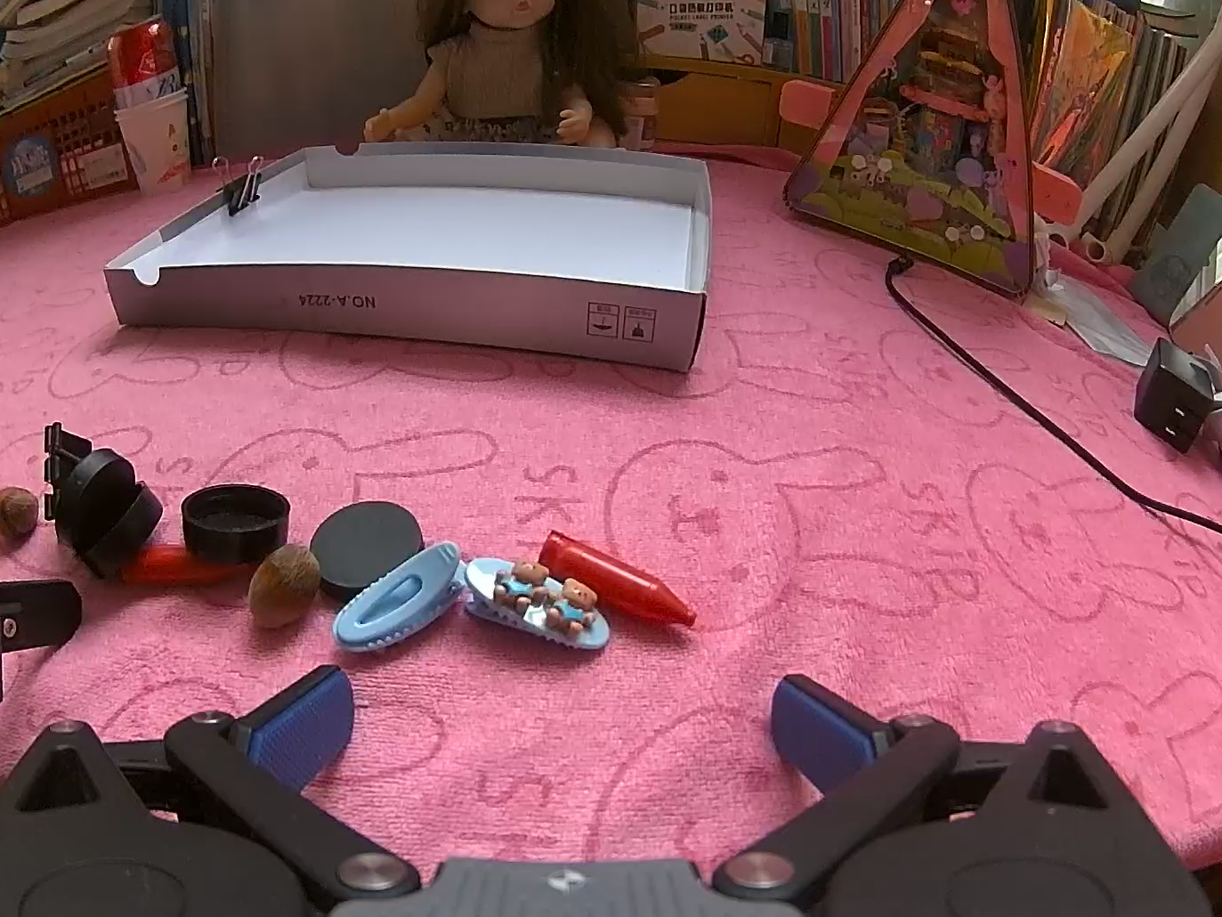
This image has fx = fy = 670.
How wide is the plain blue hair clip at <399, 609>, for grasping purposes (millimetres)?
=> 17 millimetres
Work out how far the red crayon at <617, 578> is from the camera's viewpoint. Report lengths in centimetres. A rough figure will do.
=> 17 centimetres
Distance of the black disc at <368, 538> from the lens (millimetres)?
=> 184 millimetres
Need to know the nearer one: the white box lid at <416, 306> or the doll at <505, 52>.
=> the white box lid
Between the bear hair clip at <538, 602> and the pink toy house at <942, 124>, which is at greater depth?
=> the pink toy house
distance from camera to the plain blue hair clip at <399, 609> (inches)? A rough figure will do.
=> 6 inches
